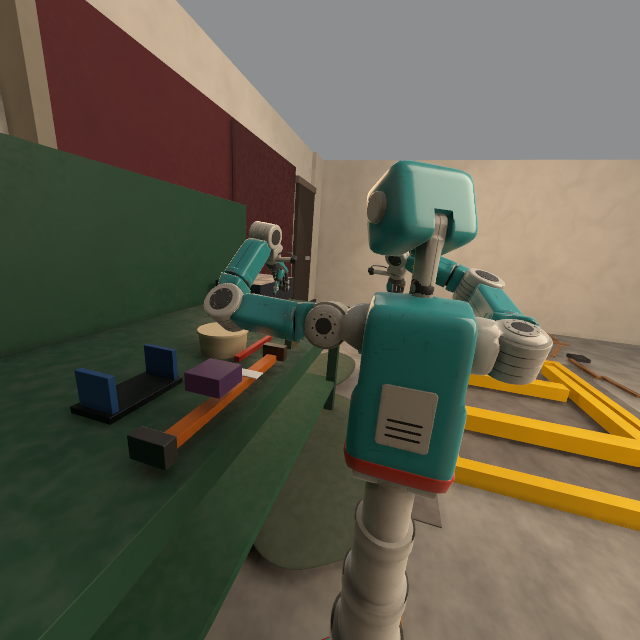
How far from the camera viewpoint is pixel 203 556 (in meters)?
0.894

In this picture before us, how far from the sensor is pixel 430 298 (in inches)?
17.33

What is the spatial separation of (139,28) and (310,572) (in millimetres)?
3402

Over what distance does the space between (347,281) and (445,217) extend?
602.7 cm

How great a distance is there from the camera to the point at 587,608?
44.82 inches

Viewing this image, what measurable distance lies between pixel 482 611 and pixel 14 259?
2115mm

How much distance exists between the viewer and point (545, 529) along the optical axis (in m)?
1.462

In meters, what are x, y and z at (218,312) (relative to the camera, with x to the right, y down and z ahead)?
(-0.197, -0.015, 0.540)

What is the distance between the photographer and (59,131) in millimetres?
1496

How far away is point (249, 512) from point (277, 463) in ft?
0.849

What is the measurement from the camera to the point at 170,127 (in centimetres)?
215.7

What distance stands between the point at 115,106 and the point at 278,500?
8.251 feet

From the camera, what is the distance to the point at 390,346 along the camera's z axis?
1.339 ft

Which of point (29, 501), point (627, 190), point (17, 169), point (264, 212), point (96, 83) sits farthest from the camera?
point (627, 190)

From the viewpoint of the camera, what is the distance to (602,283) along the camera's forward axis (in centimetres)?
509.1

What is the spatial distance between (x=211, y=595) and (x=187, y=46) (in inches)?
138.53

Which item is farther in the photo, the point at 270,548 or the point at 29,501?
the point at 270,548

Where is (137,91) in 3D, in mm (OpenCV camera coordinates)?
(-1227, -1536, 1870)

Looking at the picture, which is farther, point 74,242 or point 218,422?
point 74,242

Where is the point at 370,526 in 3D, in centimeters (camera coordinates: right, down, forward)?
(9.4, 38.3, 51.6)

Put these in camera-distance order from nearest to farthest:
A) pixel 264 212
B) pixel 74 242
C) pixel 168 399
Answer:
pixel 168 399 < pixel 74 242 < pixel 264 212

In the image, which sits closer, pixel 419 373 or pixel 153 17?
pixel 419 373

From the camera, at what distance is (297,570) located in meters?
1.193
